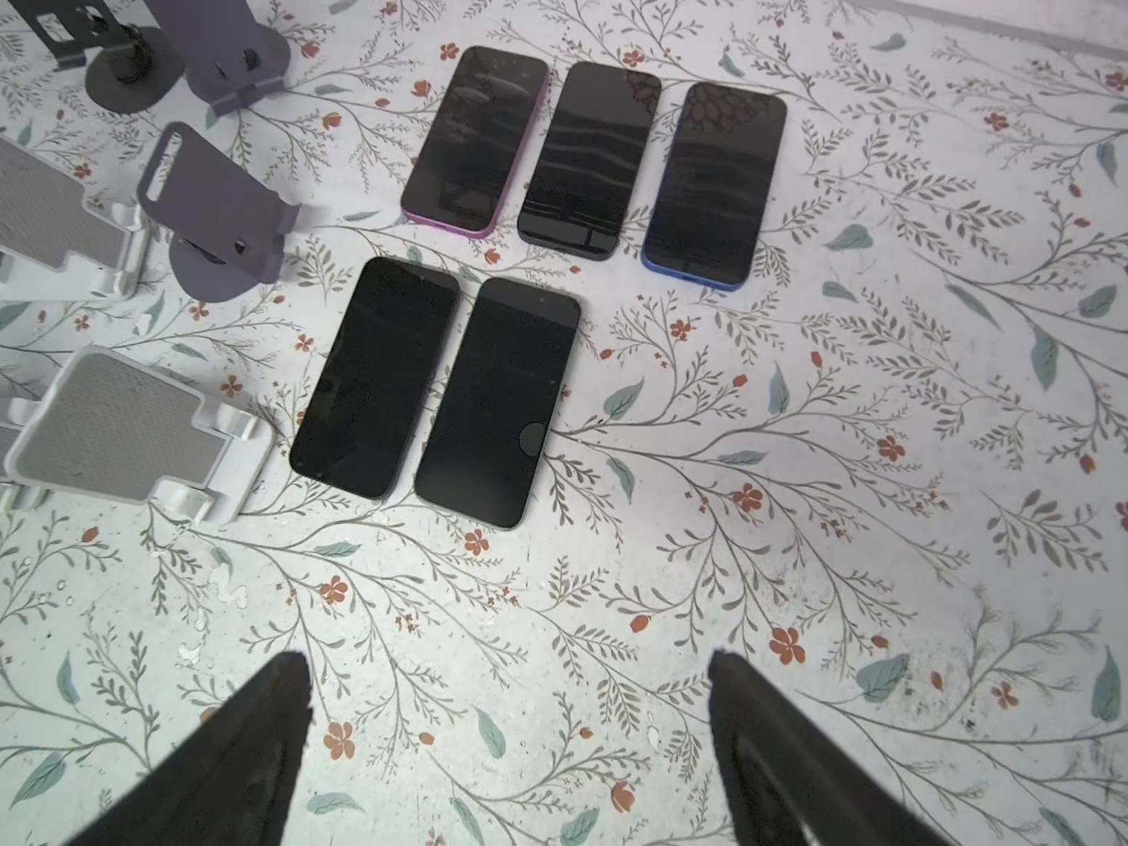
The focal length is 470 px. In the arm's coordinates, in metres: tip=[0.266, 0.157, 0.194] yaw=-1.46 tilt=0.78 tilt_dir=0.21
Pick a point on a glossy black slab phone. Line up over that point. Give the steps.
Glossy black slab phone: at (357, 427)
Where the gripper would land: (536, 607)
Offset right in the picture: about -0.111 m
Offset up in the picture: about 0.100 m
Picture right, in the arm's axes = (cos(yaw), sin(yaw)) = (cos(-1.46), sin(-1.46)) = (0.111, -0.994)
Picture up, in the arm's axes = (-sin(yaw), cos(yaw)) = (0.994, 0.111)
Move = offset right * picture right + offset up * picture up = -0.111 * (0.111, -0.994) + 0.100 * (0.994, 0.111) = (0.087, 0.121) m
New position = tip + move = (0.266, 0.157) + (0.087, 0.121) = (0.353, 0.278) m
Length of the move = sqrt(0.087^2 + 0.121^2) = 0.149 m
Lined up already (within 0.02 m)? 0.149 >= 0.02, so no
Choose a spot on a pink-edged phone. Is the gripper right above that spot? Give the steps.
Pink-edged phone: at (455, 189)
Where the gripper would land: (536, 607)
Offset right in the picture: about -0.051 m
Offset up in the picture: about 0.262 m
Picture right, in the arm's axes = (cos(yaw), sin(yaw)) = (cos(-1.46), sin(-1.46)) = (0.111, -0.994)
Picture up, in the arm's axes = (-sin(yaw), cos(yaw)) = (0.994, 0.111)
Move = offset right * picture right + offset up * picture up = -0.051 * (0.111, -0.994) + 0.262 * (0.994, 0.111) = (0.255, 0.080) m
New position = tip + move = (0.266, 0.157) + (0.255, 0.080) = (0.521, 0.237) m
Length of the move = sqrt(0.255^2 + 0.080^2) = 0.267 m
Lined up (within 0.02 m)? 0.267 >= 0.02, so no
